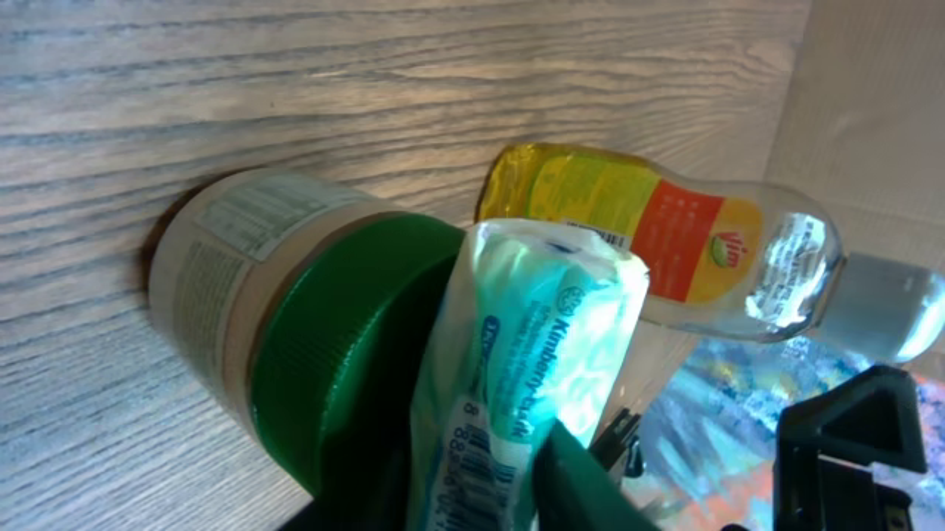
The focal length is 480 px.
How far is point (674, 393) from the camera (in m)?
0.952
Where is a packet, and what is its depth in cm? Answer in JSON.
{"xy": [547, 289], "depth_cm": 7.3}
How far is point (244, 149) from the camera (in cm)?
13.8
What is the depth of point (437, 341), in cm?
8.3
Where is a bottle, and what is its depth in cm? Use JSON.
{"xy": [756, 280], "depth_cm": 15.8}
